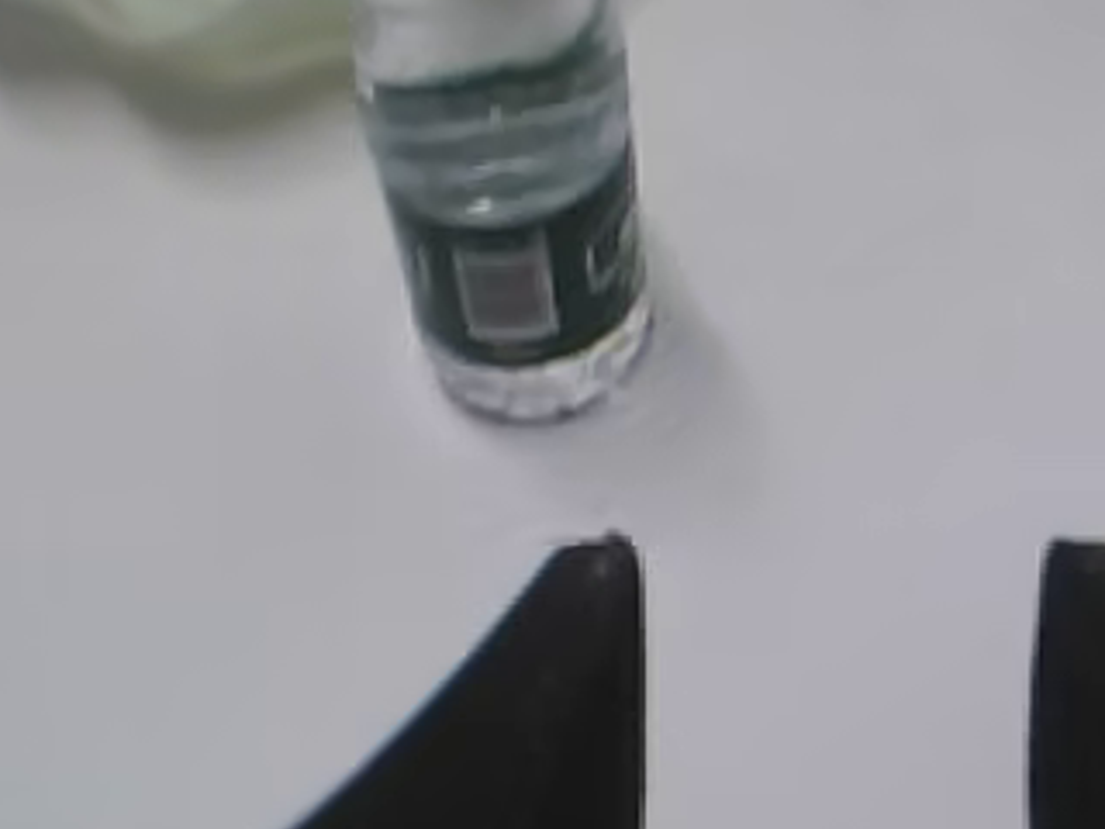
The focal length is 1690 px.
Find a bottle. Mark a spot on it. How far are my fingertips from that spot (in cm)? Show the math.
Where the fingertips would meet: at (838, 703), depth ≈ 12.0 cm
Bottle: at (488, 36), depth ≈ 33.4 cm
Forward = object depth - fingertip depth = 33.4 - 12.0 = 21.4 cm
Right of the fingertips ≈ -6.4 cm
Down from the fingertips ≈ -6.8 cm
Total distance = √(forward² + right² + down²) = √(21.4² + (-6.4)² + (-6.8)²) = 23.3 cm
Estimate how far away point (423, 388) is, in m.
0.422
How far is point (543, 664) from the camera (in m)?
0.097
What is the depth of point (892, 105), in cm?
48.4
